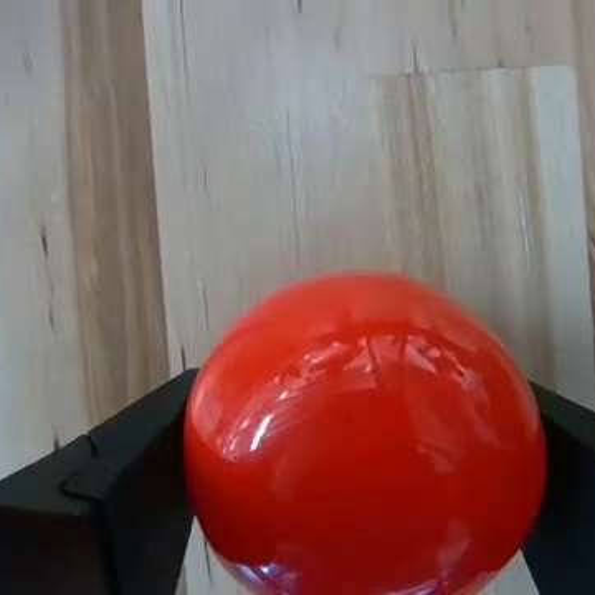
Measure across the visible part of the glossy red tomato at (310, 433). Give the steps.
Real size ≈ 5.0 cm
Endpoints: (185, 435), (539, 431)
Size in pixels = sqrt((539 - 185)^2 + (435 - 431)^2) = 354 px
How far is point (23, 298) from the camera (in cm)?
10.4
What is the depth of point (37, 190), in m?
0.103
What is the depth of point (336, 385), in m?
0.070
